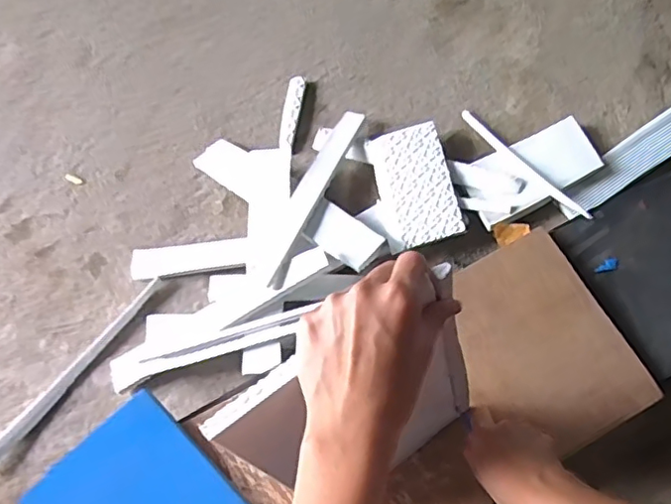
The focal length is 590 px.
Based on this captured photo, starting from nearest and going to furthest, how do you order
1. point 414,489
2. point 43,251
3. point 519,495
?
point 519,495 < point 414,489 < point 43,251

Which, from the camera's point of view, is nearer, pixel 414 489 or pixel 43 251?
pixel 414 489

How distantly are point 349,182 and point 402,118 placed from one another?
125 millimetres

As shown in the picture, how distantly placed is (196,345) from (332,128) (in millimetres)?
338

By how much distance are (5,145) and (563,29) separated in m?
0.78

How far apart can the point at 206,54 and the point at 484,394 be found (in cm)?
62.6

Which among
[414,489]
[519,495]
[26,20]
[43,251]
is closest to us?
[519,495]

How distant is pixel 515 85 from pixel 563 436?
0.49 m

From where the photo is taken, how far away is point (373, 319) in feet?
1.01

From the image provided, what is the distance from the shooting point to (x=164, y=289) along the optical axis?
764 millimetres

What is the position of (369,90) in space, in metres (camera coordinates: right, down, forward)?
(0.055, -0.219, 0.855)

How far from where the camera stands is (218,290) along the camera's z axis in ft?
2.38

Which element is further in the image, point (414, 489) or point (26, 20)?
point (26, 20)

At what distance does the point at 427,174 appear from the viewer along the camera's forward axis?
29.10 inches

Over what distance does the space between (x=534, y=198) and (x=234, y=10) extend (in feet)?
1.74

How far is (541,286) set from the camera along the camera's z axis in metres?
0.60

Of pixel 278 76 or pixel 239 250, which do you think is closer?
pixel 239 250

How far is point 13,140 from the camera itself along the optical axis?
89.2cm

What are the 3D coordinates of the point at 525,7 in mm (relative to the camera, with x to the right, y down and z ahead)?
(281, -348, 859)

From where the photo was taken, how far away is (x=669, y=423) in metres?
0.57

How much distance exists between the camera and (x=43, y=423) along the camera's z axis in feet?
2.36

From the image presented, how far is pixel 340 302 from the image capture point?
32.0cm

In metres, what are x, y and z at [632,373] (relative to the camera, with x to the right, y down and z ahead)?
(0.305, 0.124, 0.547)
